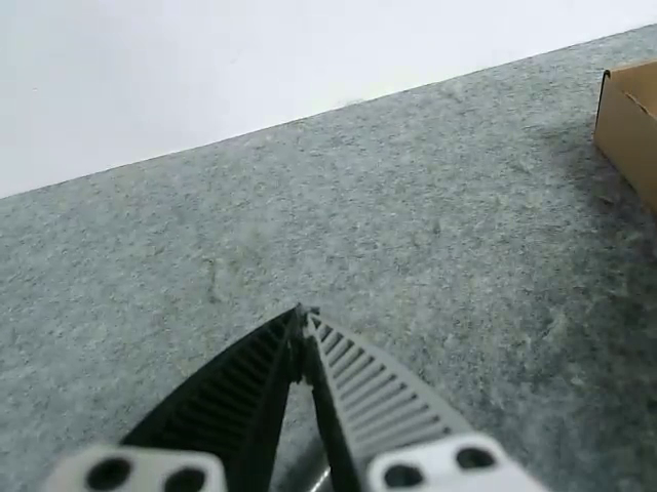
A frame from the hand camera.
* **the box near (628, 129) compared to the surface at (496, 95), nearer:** The box near (628, 129).
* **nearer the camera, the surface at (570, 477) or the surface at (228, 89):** The surface at (570, 477).
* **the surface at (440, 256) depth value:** 11 inches.
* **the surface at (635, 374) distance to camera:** 8 inches.
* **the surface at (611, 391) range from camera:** 8 inches.
